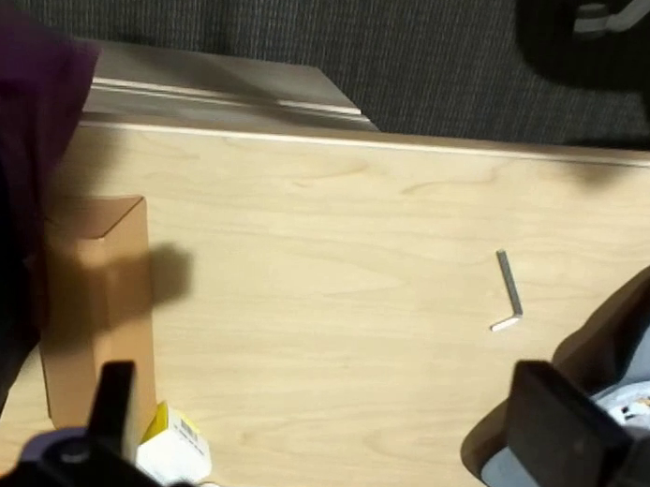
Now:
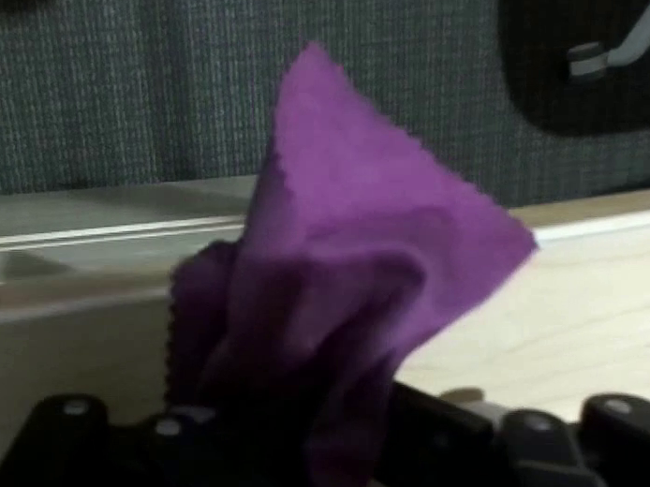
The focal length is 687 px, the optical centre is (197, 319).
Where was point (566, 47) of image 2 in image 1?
[577, 3]
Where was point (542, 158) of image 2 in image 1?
[532, 99]
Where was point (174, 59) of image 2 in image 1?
out of view
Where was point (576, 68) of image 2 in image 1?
[579, 25]
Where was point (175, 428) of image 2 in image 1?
on the gripper
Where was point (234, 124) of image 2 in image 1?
[270, 13]
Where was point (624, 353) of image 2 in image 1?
[275, 194]
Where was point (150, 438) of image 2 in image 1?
on the gripper
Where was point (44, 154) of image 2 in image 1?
[110, 6]
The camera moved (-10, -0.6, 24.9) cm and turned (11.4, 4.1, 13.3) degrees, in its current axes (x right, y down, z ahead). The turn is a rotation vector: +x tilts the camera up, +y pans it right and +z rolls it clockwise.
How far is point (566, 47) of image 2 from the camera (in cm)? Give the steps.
Same point in image 1: (577, 3)
Lens distortion: small
Without the rotation = (577, 3) rotated by (-11.4, -4.1, -13.3) degrees = (432, 99)
Parallax in x = 432 - 566 = -134 px
Pixels from centre = 432 - 197 = 235 px
Depth = (focal length * move right - pixels from centre * move ahead) / parallax = (687 * (-10) - 235 * 24.9) / (-134) = (-6870 - 5851.5) / (-134) = -12721.5 / (-134) = 94.9 cm
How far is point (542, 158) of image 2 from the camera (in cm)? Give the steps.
Same point in image 1: (532, 99)
Lens distortion: small
Without the rotation = (532, 99) rotated by (-11.4, -4.1, -13.3) degrees = (419, 186)
Parallax in x = 419 - 542 = -123 px
Pixels from centre = 419 - 197 = 222 px
Depth = (focal length * move right - pixels from centre * move ahead) / parallax = (687 * (-10) - 222 * 24.9) / (-123) = (-6870 - 5527.8) / (-123) = -12397.8 / (-123) = 100.8 cm
